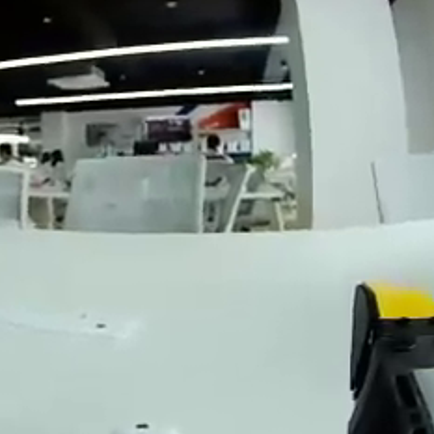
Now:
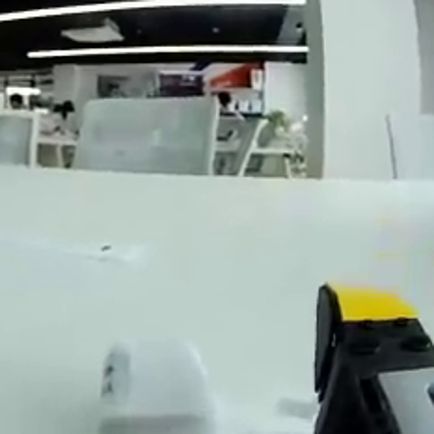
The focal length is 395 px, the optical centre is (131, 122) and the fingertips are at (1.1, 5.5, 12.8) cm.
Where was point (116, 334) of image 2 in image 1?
[113, 420]
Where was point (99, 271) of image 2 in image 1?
[94, 350]
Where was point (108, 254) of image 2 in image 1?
[103, 332]
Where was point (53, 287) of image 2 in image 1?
[53, 369]
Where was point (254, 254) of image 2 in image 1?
[239, 323]
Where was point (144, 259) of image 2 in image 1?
[137, 336]
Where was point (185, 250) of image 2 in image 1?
[174, 322]
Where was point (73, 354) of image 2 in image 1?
out of view
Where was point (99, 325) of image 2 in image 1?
[96, 409]
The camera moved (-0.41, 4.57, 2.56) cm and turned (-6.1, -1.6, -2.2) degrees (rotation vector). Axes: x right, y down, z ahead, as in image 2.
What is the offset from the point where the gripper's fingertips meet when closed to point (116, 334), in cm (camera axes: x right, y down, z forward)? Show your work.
Same point in image 1: (113, 420)
Lens distortion: too large to triangulate
Depth by eye ≈ 20.1 cm
Right of the camera ≈ -0.8 cm
Down from the camera ≈ 12.0 cm
From the fingertips = (right, down, depth) − fingertips = (-0.8, 12.0, 20.1) − (1.1, 5.5, 12.8) = (-1.9, 6.5, 7.3) cm
Would closing now pinch that exact spot? no
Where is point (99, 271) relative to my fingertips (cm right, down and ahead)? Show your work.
Same point in image 1: (94, 350)
Lens distortion: too large to triangulate
Depth by eye ≈ 29.8 cm
Right of the camera ≈ -2.5 cm
Down from the camera ≈ 11.8 cm
From the fingertips = (right, down, depth) − fingertips = (-2.5, 11.8, 29.8) − (1.1, 5.5, 12.8) = (-3.6, 6.3, 17.0) cm
Would closing now pinch that exact spot? no
